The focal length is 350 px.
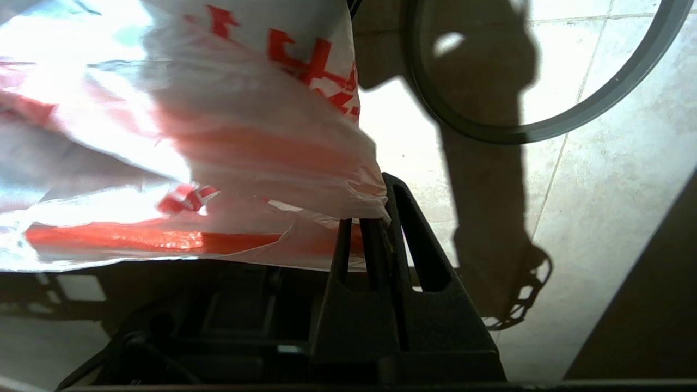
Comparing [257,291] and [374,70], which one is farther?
[257,291]

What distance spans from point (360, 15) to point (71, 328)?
0.785m

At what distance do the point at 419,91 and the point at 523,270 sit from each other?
35.5 centimetres

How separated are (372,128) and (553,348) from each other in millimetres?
611

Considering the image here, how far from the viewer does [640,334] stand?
664mm

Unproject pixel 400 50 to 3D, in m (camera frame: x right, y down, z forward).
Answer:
(0.053, -0.152, 0.361)

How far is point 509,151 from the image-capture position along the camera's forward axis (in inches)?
16.90

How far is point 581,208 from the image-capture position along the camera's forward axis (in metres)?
0.481

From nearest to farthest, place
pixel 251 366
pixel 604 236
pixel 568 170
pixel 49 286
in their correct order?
pixel 251 366, pixel 568 170, pixel 604 236, pixel 49 286

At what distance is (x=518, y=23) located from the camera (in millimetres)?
341

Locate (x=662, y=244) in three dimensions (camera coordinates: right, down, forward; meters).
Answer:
(0.468, 0.069, 0.520)

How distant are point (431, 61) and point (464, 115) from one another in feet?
0.252

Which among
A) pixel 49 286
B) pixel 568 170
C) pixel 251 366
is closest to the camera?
pixel 251 366

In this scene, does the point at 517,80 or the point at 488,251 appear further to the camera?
the point at 488,251

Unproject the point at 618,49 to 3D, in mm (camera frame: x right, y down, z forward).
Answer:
(275, -151, 354)

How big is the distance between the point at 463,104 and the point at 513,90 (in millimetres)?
54

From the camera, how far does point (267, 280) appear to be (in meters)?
0.467

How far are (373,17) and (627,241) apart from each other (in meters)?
0.490

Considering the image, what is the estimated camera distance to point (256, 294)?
0.450m

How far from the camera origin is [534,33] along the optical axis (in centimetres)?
34.7

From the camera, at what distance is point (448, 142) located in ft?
1.394

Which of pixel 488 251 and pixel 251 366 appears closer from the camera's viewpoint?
pixel 251 366

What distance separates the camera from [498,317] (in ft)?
2.097
